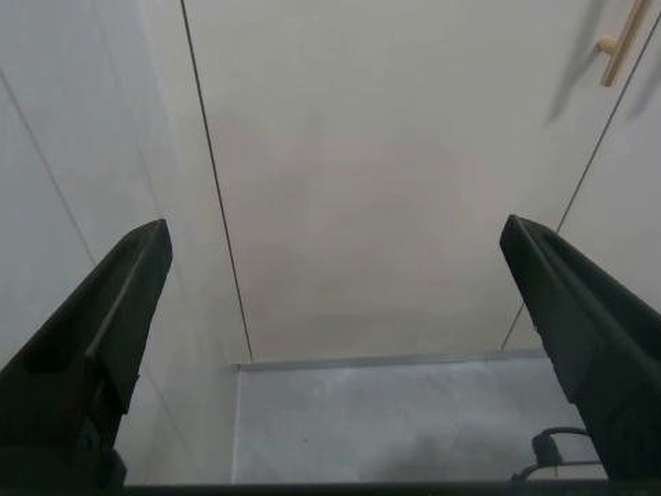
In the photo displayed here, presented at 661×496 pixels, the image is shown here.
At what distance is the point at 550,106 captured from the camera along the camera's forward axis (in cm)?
44.3

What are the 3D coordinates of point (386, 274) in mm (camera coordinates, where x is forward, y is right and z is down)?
(593, 71, 35)

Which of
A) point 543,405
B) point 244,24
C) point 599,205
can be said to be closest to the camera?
point 244,24

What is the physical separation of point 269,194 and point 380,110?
0.480ft

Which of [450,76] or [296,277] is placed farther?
[296,277]

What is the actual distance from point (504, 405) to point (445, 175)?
1.560 ft

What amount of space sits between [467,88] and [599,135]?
0.158 meters

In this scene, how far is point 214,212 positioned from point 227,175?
0.054 metres

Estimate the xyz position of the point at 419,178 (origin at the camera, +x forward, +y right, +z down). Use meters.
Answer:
(0.489, 0.094, -0.075)

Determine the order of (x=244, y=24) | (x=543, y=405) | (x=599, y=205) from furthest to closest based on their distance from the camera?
1. (x=543, y=405)
2. (x=599, y=205)
3. (x=244, y=24)

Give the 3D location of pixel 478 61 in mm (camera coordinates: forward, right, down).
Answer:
(403, 130, -165)

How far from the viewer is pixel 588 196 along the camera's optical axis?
0.526 metres

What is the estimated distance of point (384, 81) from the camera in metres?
0.408

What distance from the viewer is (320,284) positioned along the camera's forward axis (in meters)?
0.595

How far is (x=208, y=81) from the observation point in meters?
0.402

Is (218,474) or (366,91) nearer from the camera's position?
(366,91)

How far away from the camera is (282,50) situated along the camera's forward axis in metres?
0.382

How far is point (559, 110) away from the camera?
0.446m

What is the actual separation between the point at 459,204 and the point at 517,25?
192 mm

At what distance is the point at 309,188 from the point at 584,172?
301 millimetres

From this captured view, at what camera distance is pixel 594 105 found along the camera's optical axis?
44.6cm

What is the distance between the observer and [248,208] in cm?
50.0
